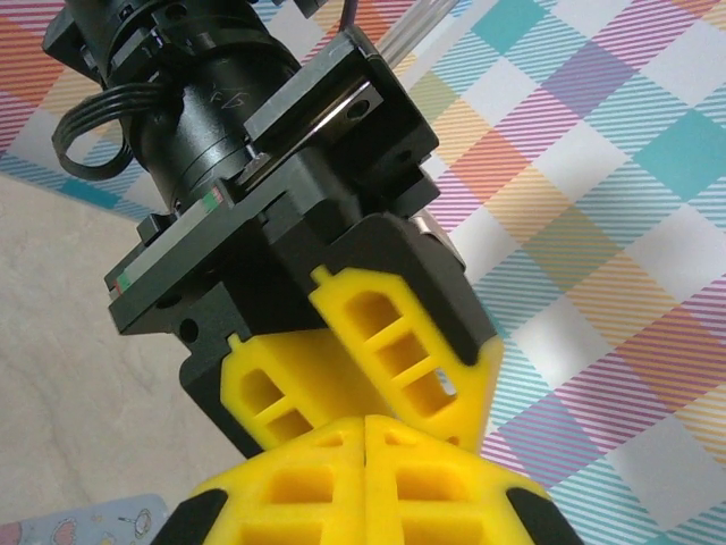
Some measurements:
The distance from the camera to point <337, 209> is 9 centimetres.
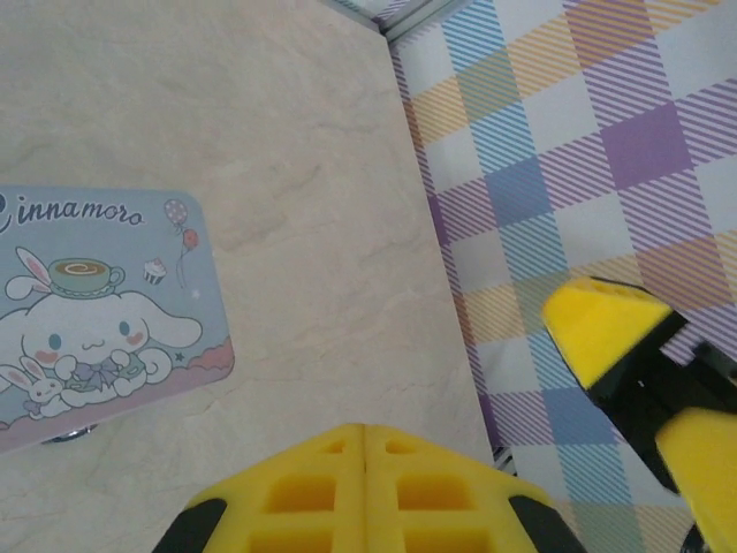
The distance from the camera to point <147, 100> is 38 centimetres.
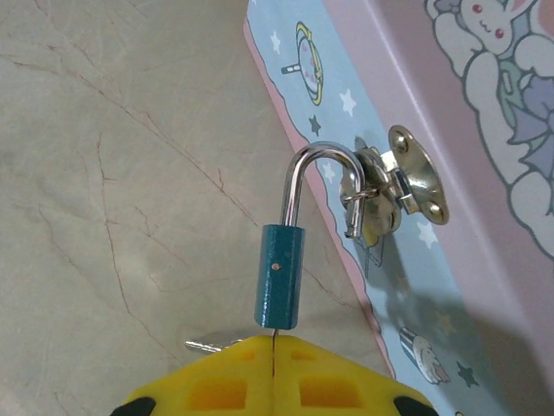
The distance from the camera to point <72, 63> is 13 centimetres.
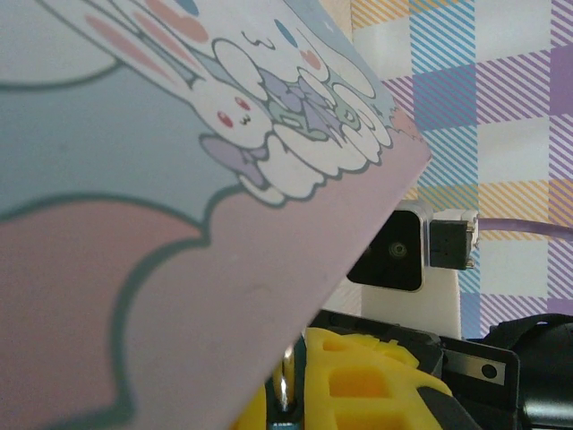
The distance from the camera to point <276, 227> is 6 centimetres.
